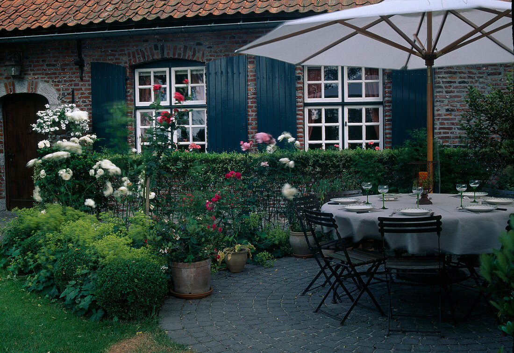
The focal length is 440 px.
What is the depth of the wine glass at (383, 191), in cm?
418.4
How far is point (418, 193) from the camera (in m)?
3.96
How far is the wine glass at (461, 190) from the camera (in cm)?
409.8
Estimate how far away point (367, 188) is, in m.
4.30
